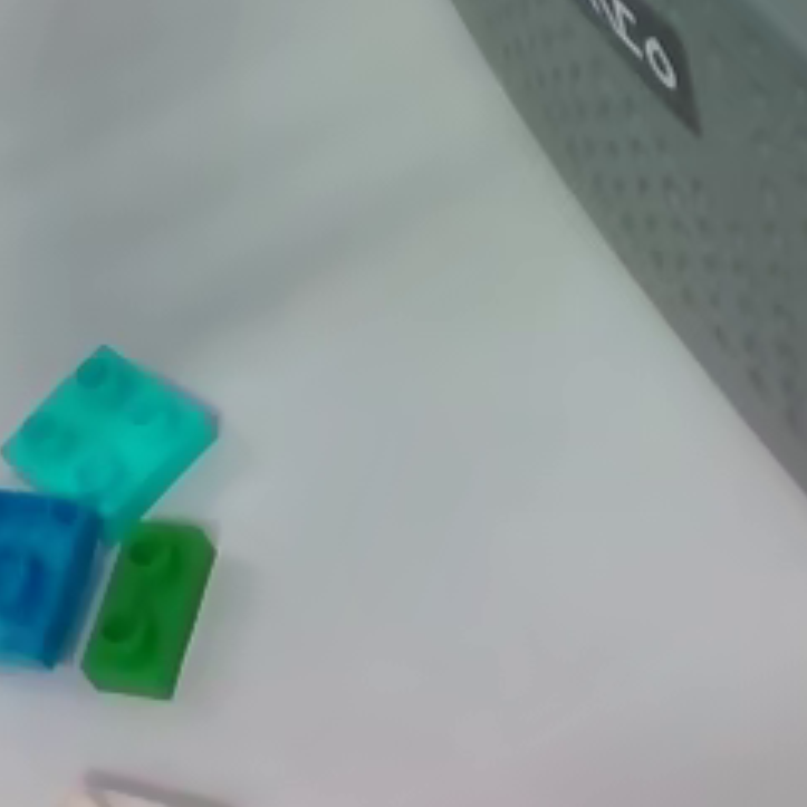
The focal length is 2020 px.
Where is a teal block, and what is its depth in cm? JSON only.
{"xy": [112, 430], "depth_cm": 40.3}
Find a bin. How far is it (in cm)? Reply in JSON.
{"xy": [738, 145], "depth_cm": 29.0}
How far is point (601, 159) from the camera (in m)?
0.372
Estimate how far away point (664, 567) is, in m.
0.362
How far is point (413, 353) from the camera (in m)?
0.406
